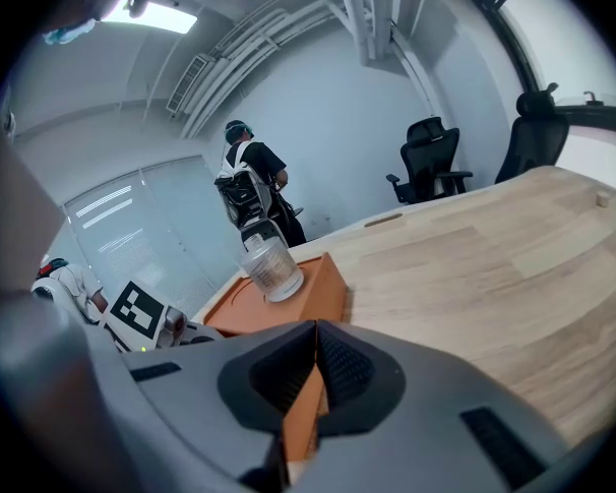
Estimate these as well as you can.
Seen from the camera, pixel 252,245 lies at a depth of 21 cm.
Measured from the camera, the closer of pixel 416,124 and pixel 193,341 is pixel 193,341.
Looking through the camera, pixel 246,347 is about 7 cm away.
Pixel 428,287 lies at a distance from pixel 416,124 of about 123 cm.
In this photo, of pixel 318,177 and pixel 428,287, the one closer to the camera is pixel 428,287.
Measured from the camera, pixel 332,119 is 154 cm away.
